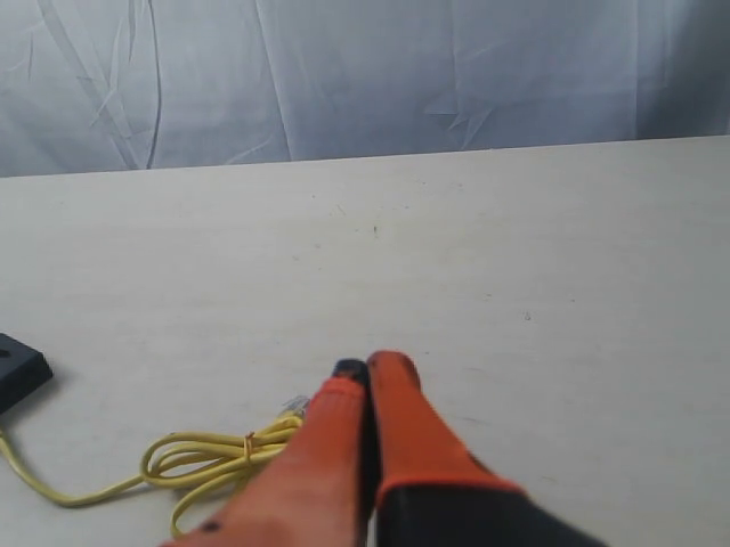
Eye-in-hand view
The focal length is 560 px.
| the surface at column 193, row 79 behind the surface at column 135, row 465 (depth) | 45.4 centimeters |
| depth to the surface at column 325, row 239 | 53.2 centimeters |
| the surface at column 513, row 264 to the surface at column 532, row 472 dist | 19.5 centimeters |
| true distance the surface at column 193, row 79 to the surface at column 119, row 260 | 35.2 centimeters |
